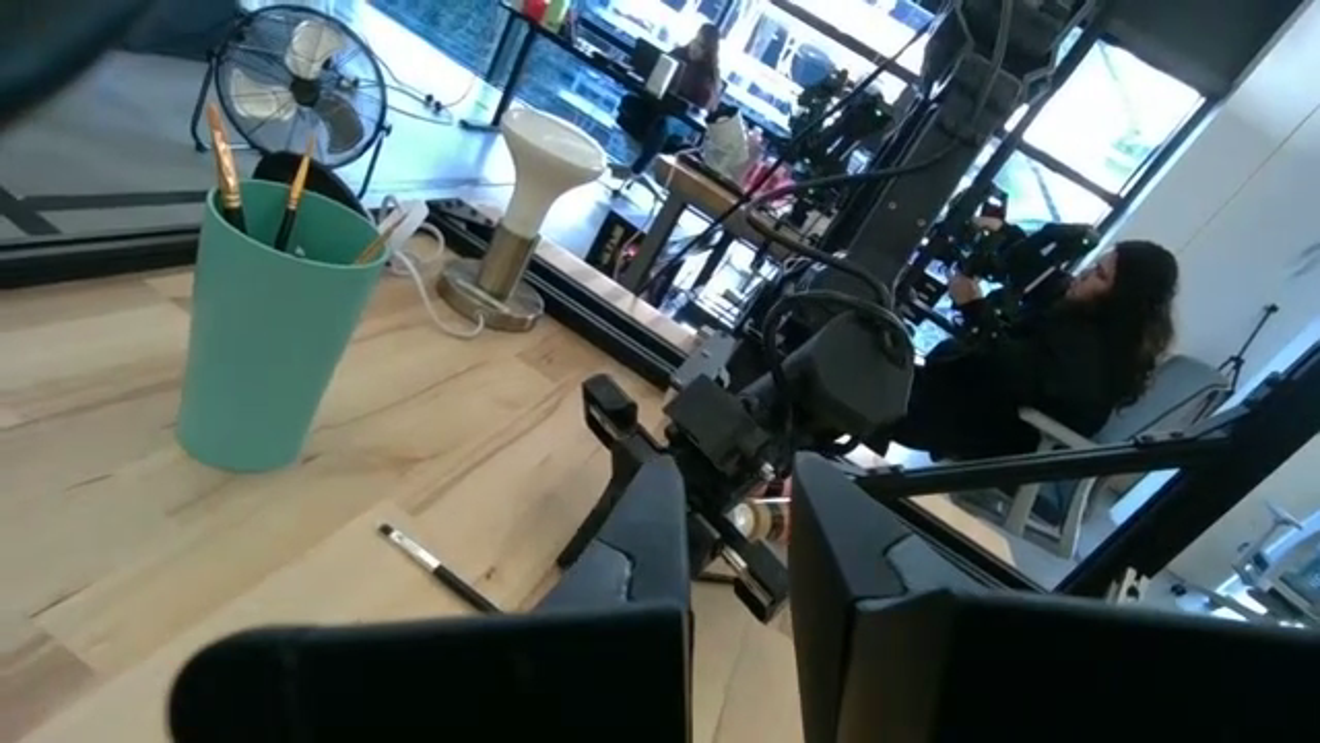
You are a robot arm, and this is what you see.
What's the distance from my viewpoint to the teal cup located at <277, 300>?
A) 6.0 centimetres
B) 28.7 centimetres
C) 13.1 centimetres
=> B
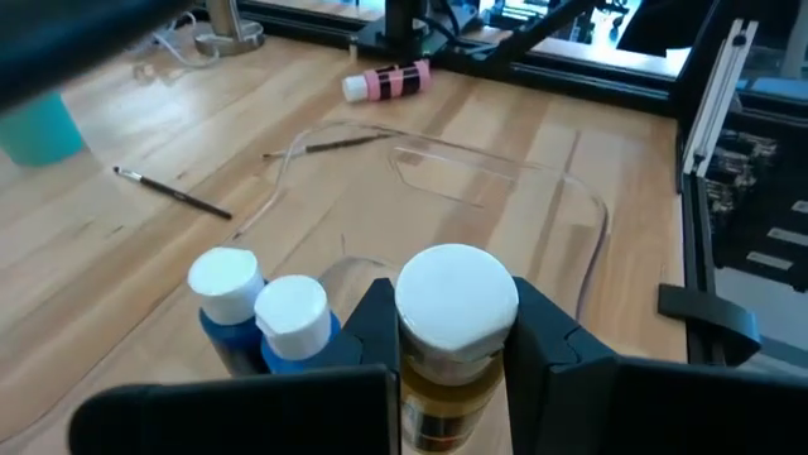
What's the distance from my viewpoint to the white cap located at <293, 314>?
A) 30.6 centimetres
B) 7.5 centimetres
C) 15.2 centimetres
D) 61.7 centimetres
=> C
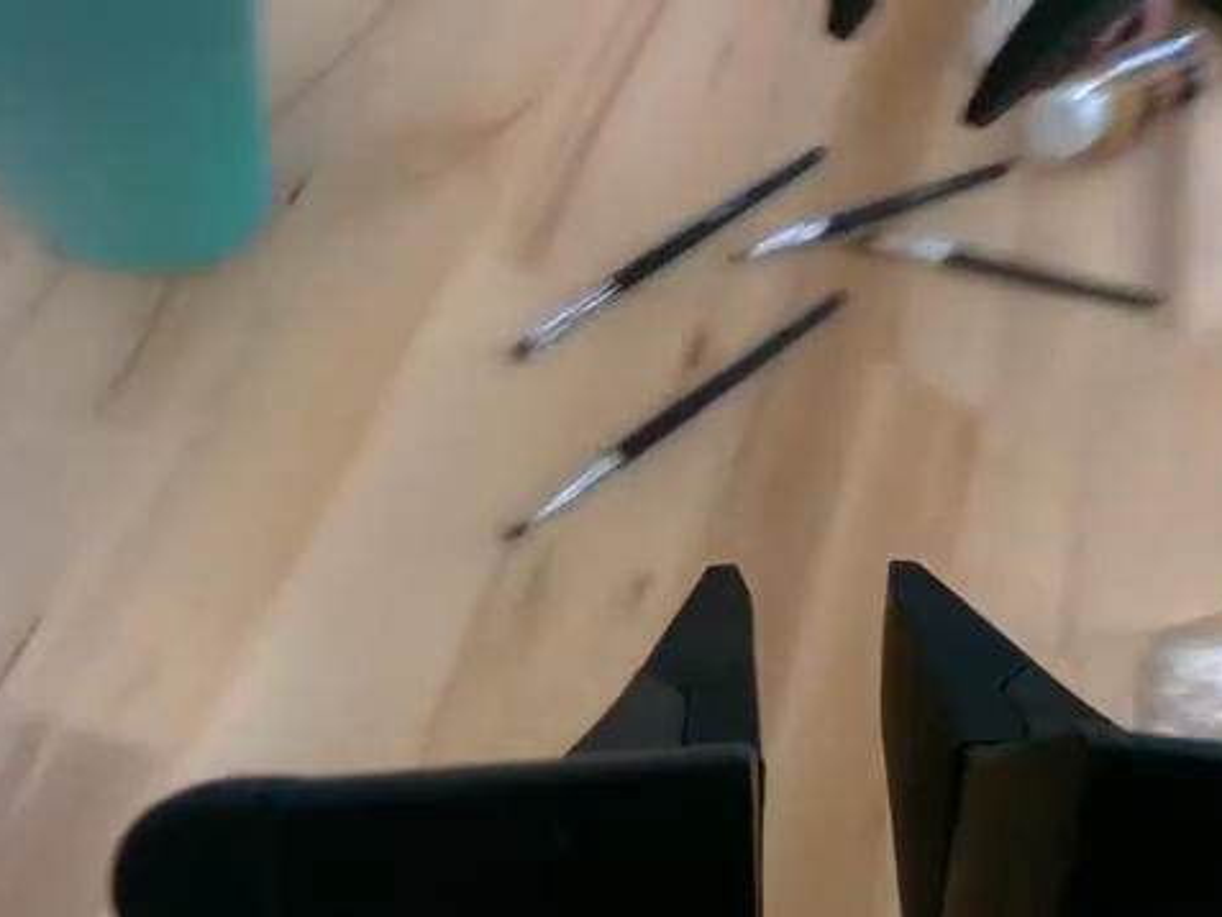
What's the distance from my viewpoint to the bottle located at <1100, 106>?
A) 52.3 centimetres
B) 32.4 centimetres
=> B
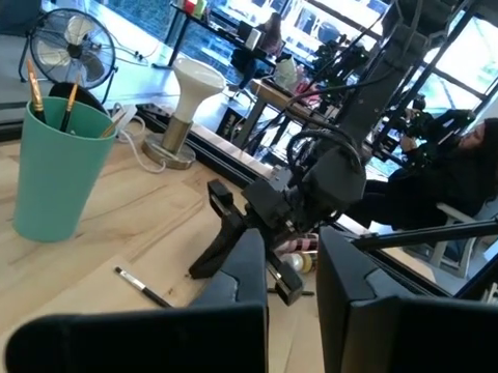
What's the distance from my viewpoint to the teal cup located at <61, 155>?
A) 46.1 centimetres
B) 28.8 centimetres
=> B
